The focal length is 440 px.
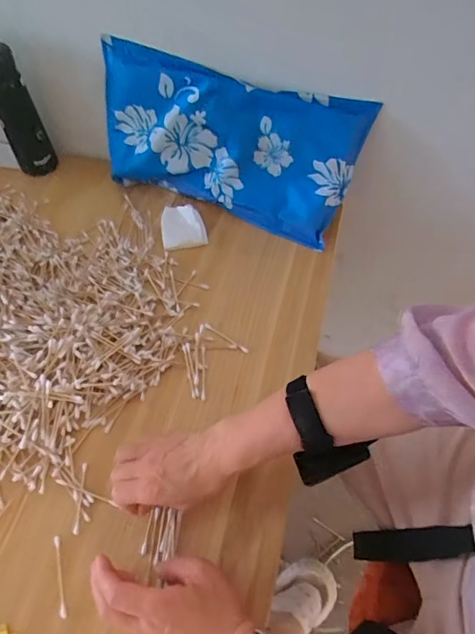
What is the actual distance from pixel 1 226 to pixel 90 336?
9.97 inches

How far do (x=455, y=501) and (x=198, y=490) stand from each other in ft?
0.862

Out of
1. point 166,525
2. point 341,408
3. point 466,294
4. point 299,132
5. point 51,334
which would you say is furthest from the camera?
point 466,294

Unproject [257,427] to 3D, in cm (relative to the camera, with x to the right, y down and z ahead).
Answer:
(1.7, 9.7, 38.3)

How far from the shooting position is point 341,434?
1.223 feet

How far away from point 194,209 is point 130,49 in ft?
0.726

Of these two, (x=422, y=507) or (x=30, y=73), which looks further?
(x=30, y=73)

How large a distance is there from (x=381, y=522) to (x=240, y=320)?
290mm

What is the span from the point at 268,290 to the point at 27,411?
13.12 inches

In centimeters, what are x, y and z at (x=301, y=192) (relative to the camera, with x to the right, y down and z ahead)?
(9.1, -17.8, 62.7)

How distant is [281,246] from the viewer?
2.087ft

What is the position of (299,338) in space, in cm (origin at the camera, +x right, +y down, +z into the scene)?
(8.3, 2.9, 57.9)

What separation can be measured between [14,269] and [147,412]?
0.887 ft

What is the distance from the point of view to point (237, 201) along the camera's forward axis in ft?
2.154

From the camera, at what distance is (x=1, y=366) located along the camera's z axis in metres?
0.499

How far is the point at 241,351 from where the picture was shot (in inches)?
21.55

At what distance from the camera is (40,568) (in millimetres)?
415

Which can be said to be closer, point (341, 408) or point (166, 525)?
point (341, 408)

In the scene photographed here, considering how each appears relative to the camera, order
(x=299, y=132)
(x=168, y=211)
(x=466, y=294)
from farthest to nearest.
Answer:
(x=466, y=294), (x=168, y=211), (x=299, y=132)

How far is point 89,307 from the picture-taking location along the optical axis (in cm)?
55.0

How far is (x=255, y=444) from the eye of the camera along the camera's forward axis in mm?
381

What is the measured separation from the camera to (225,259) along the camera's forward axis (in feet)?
2.062

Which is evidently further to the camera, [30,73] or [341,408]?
[30,73]
